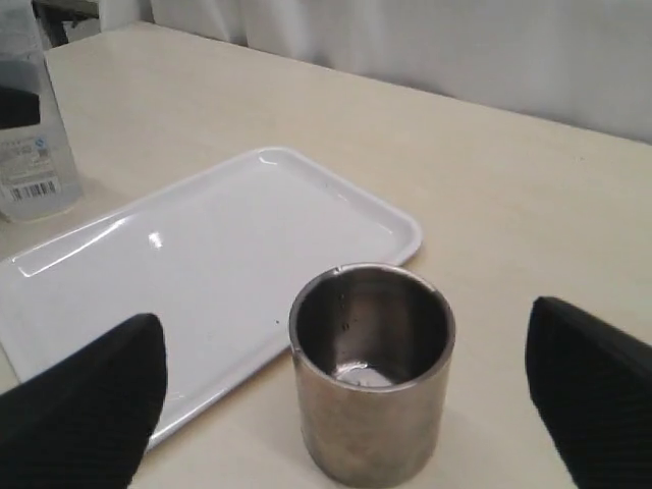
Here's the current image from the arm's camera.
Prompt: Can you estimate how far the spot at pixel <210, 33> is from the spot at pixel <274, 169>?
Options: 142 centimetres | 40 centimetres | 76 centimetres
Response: 40 centimetres

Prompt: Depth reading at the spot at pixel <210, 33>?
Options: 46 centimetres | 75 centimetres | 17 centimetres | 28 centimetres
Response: 75 centimetres

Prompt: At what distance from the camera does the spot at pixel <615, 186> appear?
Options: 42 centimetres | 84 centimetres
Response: 42 centimetres

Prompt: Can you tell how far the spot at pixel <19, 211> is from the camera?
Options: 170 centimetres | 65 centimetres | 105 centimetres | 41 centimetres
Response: 41 centimetres

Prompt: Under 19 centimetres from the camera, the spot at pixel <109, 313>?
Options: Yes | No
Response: No

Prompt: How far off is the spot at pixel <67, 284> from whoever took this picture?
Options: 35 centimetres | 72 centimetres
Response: 35 centimetres

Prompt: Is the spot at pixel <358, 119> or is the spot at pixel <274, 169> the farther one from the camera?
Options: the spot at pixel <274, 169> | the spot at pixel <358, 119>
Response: the spot at pixel <358, 119>

